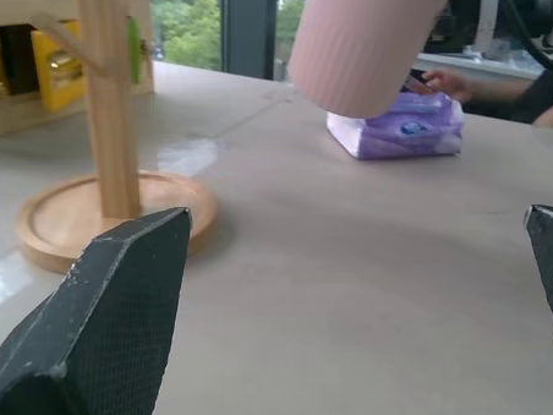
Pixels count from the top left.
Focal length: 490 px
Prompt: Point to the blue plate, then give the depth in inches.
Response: This image doesn't seem to have a blue plate in it.

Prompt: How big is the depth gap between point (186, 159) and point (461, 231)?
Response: Approximately 4.1 in.

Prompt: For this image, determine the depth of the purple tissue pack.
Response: That's 18.6 in.

